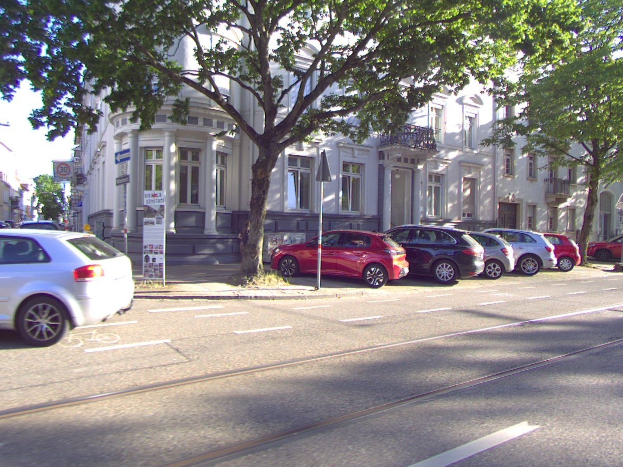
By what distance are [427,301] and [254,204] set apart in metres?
4.85

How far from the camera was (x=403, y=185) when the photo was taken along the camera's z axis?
21977mm

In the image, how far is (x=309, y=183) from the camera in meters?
18.5

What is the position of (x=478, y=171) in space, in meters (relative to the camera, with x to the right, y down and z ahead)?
(9.31, -3.36, 25.37)

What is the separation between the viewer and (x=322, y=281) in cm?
1137

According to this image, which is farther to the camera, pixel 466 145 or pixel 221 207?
pixel 466 145

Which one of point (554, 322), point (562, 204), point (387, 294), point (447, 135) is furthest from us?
point (562, 204)

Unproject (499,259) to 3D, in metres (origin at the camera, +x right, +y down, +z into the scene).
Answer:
(6.34, 0.85, 15.49)

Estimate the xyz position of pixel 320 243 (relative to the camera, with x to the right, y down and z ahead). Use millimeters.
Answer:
(239, 269, 12492)

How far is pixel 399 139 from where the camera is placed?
21.7 metres

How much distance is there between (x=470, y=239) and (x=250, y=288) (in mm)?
7245

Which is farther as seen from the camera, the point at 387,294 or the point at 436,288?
the point at 436,288

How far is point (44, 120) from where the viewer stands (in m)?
10.7

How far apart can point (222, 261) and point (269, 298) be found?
20.2 ft

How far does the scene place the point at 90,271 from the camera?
540cm

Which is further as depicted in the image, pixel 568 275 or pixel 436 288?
pixel 568 275

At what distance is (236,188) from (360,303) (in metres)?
9.48

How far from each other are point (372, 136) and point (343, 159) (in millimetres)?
2538

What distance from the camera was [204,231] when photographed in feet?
50.6

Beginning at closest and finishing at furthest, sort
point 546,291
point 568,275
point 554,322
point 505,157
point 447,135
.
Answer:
point 554,322 → point 546,291 → point 568,275 → point 447,135 → point 505,157

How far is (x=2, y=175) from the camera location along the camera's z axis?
249 feet

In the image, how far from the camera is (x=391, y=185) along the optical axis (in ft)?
74.6

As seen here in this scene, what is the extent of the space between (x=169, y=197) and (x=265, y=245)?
381 centimetres
